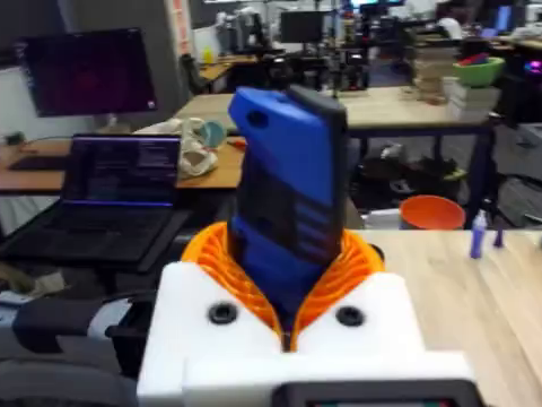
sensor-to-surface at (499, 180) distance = 225 centimetres
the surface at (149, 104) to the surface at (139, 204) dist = 88 centimetres
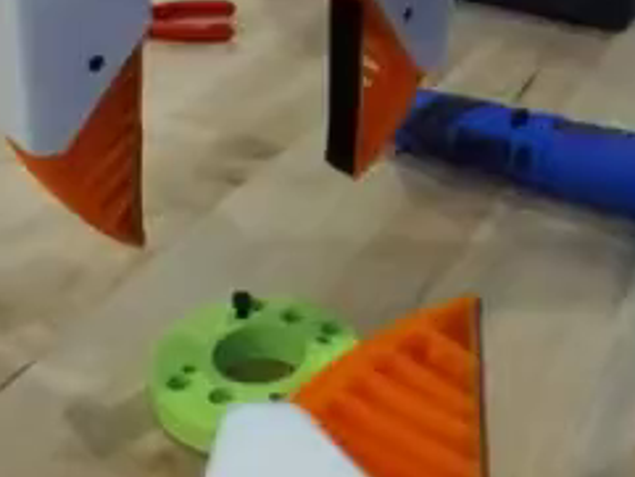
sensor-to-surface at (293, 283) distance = 48 centimetres
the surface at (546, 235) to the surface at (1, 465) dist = 29 centimetres
